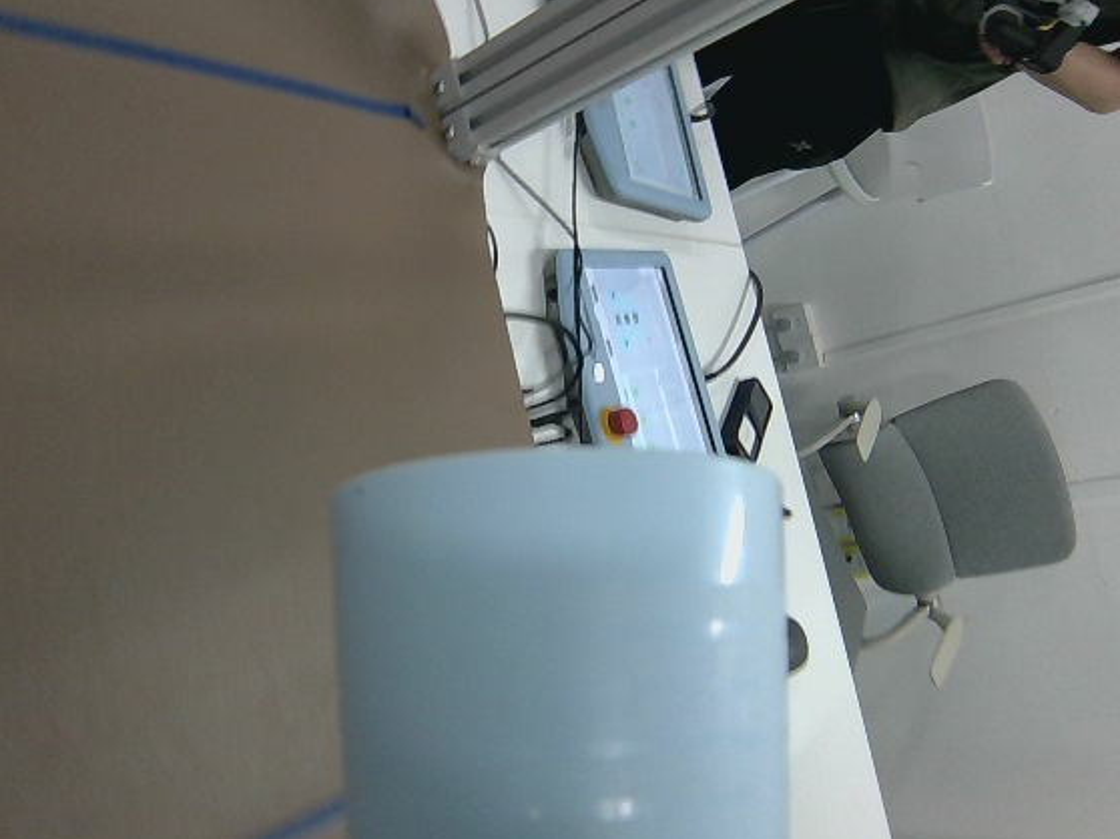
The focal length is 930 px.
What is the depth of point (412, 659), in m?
0.099
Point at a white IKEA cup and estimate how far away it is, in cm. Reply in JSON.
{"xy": [565, 617], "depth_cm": 9.3}
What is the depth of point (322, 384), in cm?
50.8
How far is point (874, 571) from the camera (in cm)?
211.0
